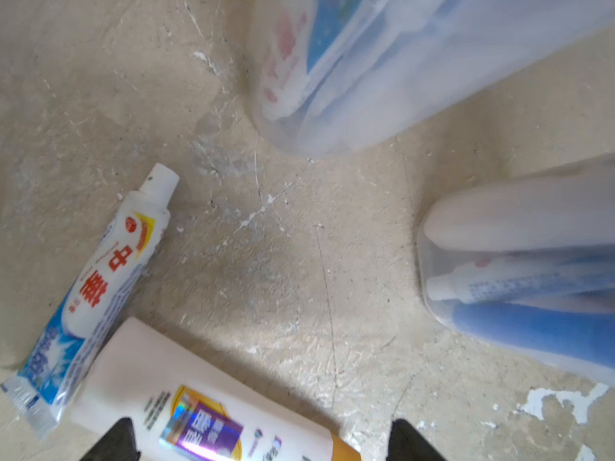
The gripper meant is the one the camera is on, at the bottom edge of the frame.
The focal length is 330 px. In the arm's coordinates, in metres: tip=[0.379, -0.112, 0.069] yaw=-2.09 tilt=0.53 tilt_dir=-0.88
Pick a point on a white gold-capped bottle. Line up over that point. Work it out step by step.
White gold-capped bottle: pixel (217, 431)
Spot straight below the gripper: (242, 387)
Gap right in the image ≈ -0.011 m
Gap up in the image ≈ -0.012 m
Image right, in the arm's axes = (cos(yaw), sin(yaw)) = (cos(-2.09), sin(-2.09)) = (-0.496, -0.868)
Image up, in the arm's axes = (-sin(yaw), cos(yaw)) = (0.868, -0.496)
Move = gap right × image right + gap up × image up = -0.011 × (-0.496, -0.868) + (-0.012) × (0.868, -0.496) = (-0.005, 0.015) m
Goal = tip + move = (0.379, -0.112) + (-0.005, 0.015) = (0.374, -0.097) m
Length of the move = √((-0.005)² + 0.015²) = 0.016 m
Lined up to begin with (within 0.02 m)? 0.016 < 0.02, so yes
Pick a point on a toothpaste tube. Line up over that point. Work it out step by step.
Toothpaste tube: pixel (95, 300)
Spot straight below the gripper: (242, 387)
Gap right in the image ≈ -0.055 m
Gap up in the image ≈ 0.036 m
Image right, in the arm's axes = (cos(yaw), sin(yaw)) = (cos(-2.09), sin(-2.09)) = (-0.496, -0.868)
Image up, in the arm's axes = (-sin(yaw), cos(yaw)) = (0.868, -0.496)
Move = gap right × image right + gap up × image up = -0.055 × (-0.496, -0.868) + 0.036 × (0.868, -0.496) = (0.059, 0.030) m
Goal = tip + move = (0.379, -0.112) + (0.059, 0.030) = (0.438, -0.082) m
Length of the move = √(0.059² + 0.030²) = 0.066 m
Lined up to begin with (within 0.02 m)? 0.066 ≥ 0.02, so no
